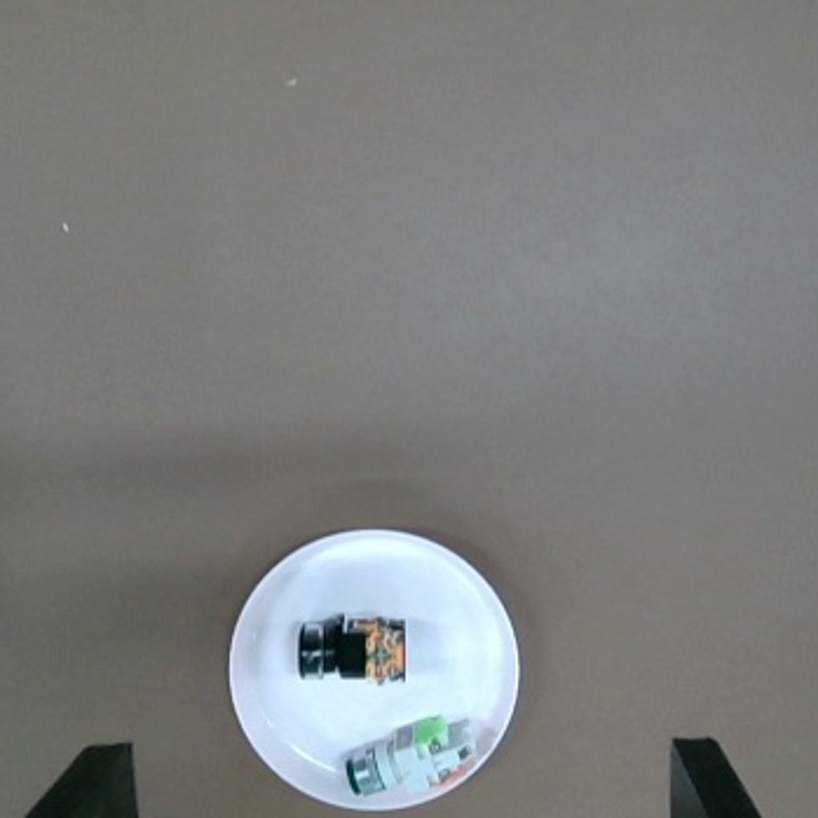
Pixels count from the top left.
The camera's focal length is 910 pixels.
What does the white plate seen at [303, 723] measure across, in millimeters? About 181 millimeters
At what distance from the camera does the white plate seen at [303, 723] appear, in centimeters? About 58.5 centimeters
